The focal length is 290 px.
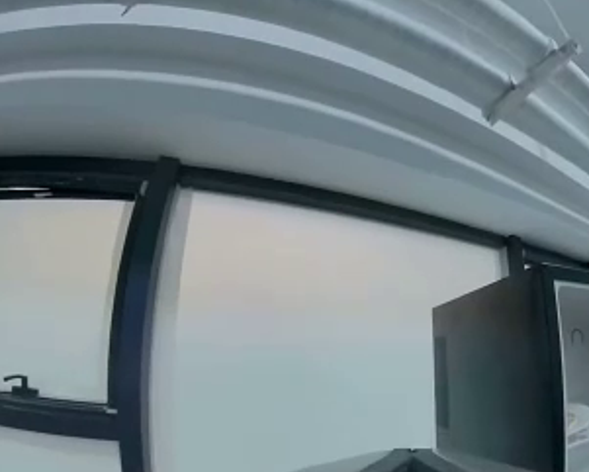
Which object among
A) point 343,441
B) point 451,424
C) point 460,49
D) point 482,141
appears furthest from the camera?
point 482,141

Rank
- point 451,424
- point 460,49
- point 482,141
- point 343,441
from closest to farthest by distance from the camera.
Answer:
1. point 451,424
2. point 460,49
3. point 343,441
4. point 482,141

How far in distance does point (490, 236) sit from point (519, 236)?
197 millimetres

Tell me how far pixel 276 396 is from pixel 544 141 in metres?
1.470

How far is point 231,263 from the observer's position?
1127 millimetres

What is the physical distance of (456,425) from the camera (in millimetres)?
413

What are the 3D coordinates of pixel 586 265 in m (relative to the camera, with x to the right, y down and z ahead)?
(2.005, 0.099, 1.419)

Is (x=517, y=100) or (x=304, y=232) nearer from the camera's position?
(x=517, y=100)

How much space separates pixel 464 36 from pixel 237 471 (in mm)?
1574

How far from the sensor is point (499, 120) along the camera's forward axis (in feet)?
3.019

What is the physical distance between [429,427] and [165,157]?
1.460 meters

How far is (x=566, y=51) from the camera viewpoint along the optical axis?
1.973ft

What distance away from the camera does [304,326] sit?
41.77 inches

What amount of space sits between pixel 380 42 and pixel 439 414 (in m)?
1.022

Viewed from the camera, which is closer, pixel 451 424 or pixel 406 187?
pixel 451 424

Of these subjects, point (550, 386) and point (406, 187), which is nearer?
point (550, 386)

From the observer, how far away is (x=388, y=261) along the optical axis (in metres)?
1.219

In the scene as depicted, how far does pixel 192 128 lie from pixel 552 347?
3.646 ft

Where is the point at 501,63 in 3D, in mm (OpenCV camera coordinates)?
(620, -623, 794)

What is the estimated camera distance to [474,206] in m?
1.177

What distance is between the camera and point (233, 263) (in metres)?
1.128

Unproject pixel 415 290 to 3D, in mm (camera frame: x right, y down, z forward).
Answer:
(511, 226, 1181)

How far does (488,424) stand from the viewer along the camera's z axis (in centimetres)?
32.4
